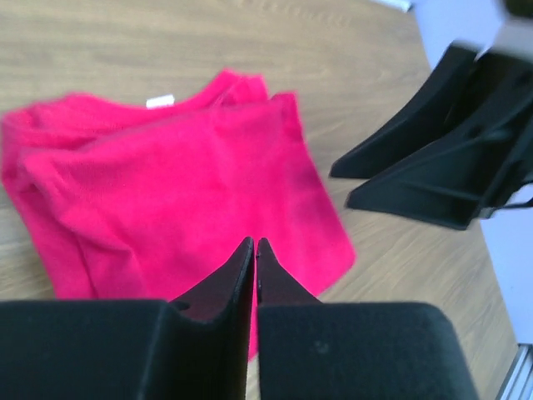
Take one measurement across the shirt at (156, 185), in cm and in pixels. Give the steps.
Physical size ≈ 25.8 cm
Endpoints: (6, 190), (321, 181)
Apparent size = √((321 − 6)² + (190 − 181)²) = 315 px
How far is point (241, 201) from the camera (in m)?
0.278
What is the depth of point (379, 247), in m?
0.418
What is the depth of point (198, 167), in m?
0.253
